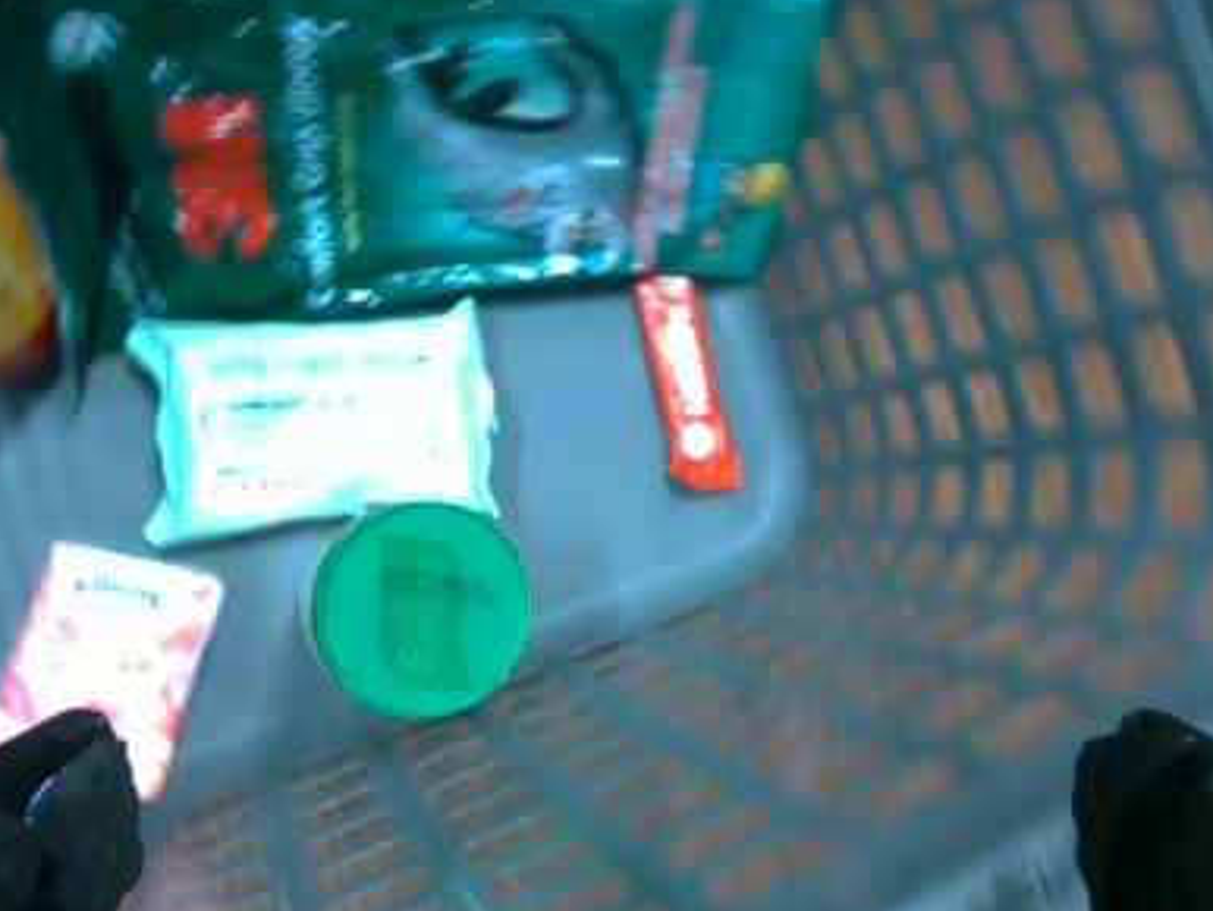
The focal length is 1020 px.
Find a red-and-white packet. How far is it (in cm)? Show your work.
Position in the image: (120, 623)
Endpoints: (18, 634), (185, 690)
Span in pixels = sqrt((185 - 18)**2 + (690 - 634)**2) = 176 px
Physical span ~ 5.7 cm
Depth = focal length * physical span / span in pixels = 1020 * 5.7 / 176 = 33.0 cm
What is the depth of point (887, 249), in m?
0.37
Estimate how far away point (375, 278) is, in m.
0.36
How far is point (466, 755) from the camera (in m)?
0.33
